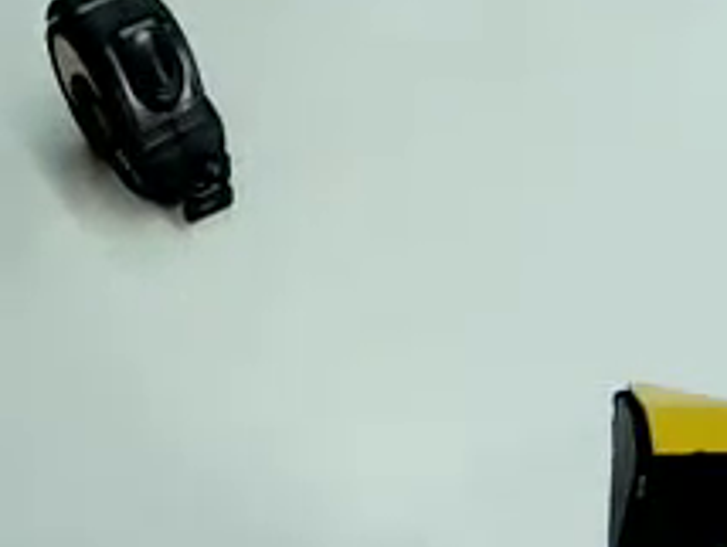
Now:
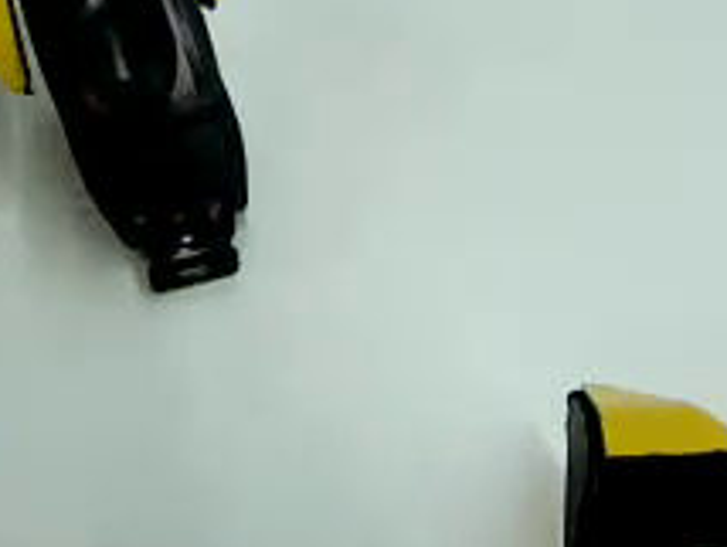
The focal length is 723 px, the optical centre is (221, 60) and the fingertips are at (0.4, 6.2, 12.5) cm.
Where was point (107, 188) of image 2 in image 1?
[150, 184]
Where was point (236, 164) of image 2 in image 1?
[222, 164]
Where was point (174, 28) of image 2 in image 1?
[181, 60]
